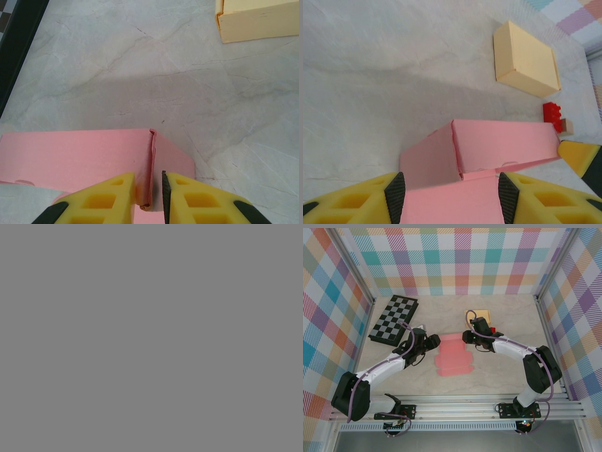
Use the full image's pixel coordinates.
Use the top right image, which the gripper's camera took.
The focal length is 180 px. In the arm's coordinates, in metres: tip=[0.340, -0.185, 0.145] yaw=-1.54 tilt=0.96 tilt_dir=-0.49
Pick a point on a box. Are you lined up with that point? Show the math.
Box: pixel (499, 144)
Going straight down, the gripper lands at: (381, 179)
Error right in the image ≈ 0.061 m
Error up in the image ≈ 0.027 m
Image right, in the arm's axes = (cos(yaw), sin(yaw)) = (cos(-1.54), sin(-1.54)) = (0.031, -1.000)
Image up, in the arm's axes = (-sin(yaw), cos(yaw)) = (1.000, 0.031)
Move = error right × image right + error up × image up = 0.061 × (0.031, -1.000) + 0.027 × (1.000, 0.031) = (0.029, -0.060) m
New position = tip + move = (0.340, -0.185) + (0.029, -0.060) = (0.369, -0.245) m
Length of the move = √(0.029² + (-0.060)²) = 0.067 m
Lined up (within 0.02 m)? 0.067 ≥ 0.02, so no
